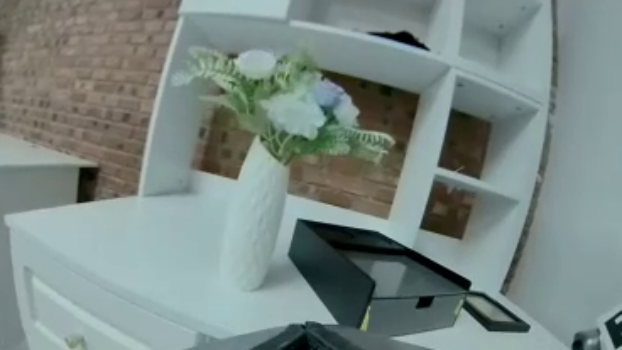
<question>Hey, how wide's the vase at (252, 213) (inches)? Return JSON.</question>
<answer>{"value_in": 2.7}</answer>
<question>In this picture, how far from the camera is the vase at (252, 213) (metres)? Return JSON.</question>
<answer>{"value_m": 0.300}</answer>
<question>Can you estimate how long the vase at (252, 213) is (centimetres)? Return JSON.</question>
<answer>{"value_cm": 17.4}</answer>
